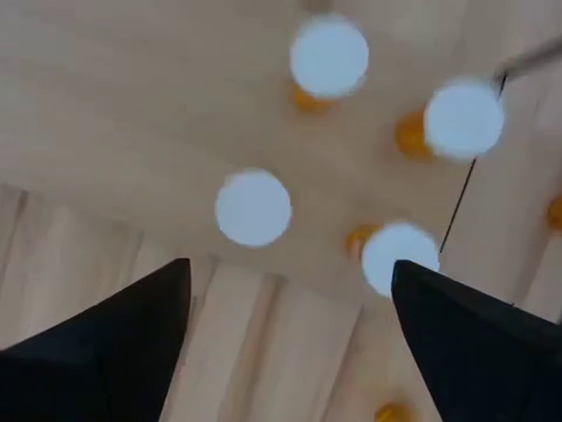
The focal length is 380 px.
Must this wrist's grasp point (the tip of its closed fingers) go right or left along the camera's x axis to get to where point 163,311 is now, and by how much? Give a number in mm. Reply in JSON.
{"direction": "left", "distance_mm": 31}

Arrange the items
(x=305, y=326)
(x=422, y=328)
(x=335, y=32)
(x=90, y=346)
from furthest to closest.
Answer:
(x=305, y=326) → (x=335, y=32) → (x=422, y=328) → (x=90, y=346)

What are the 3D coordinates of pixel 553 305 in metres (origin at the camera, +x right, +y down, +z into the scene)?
(0.248, 0.086, 0.352)

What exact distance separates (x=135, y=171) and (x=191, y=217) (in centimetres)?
5.6

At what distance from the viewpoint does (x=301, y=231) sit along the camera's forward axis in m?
0.29

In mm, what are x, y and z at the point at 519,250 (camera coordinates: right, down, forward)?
(214, 35, 348)

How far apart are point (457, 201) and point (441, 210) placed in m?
0.01

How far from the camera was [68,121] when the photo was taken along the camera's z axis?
0.934ft

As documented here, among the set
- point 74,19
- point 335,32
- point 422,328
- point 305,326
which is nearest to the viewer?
point 422,328

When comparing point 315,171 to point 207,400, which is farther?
point 207,400

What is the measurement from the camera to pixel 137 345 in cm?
6.8

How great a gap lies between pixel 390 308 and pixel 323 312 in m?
0.07

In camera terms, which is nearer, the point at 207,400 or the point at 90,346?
the point at 90,346

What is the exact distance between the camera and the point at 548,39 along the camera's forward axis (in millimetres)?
336

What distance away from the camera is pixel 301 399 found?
35.1cm

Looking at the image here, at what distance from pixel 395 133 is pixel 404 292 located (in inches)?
8.45

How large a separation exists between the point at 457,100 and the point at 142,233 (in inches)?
10.50

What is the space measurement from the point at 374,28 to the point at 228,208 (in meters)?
0.22

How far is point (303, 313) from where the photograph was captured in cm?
34.5

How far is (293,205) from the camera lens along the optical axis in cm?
29.4

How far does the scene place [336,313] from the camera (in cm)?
34.6

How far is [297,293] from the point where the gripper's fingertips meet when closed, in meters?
0.24

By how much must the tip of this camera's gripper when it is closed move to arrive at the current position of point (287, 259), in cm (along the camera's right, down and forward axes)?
(-0.1, 1.8, 18.6)

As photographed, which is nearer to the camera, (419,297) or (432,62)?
(419,297)

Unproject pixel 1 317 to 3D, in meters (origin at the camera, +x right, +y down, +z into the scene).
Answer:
(-0.259, 0.098, 0.336)

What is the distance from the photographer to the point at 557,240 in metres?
0.35

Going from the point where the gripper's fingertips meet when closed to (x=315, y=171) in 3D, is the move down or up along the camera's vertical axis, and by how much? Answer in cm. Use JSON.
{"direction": "up", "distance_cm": 5.0}
